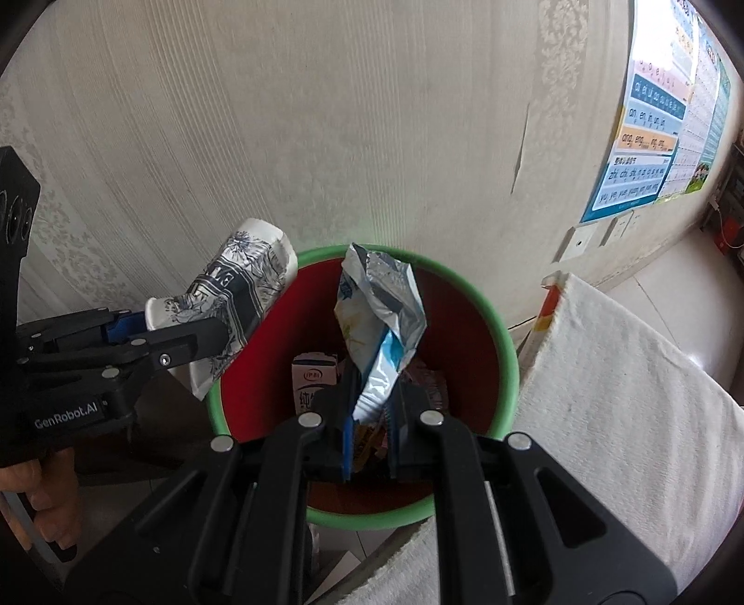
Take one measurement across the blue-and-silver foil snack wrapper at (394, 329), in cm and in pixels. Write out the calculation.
Physical span ~ 3.3 cm
Edges: (344, 338), (426, 324)
Apparent span = sqrt((426 - 344)**2 + (338 - 324)**2) = 83 px
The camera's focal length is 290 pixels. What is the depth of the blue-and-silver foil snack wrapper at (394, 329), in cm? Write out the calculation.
Distance = focal length * physical span / apparent span = 290 * 3.3 / 83 = 11.5 cm
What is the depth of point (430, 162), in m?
0.23
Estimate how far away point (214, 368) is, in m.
0.12
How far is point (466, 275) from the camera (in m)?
0.39
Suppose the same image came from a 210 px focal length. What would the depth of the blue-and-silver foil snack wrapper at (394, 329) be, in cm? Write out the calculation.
Distance = focal length * physical span / apparent span = 210 * 3.3 / 83 = 8.3 cm
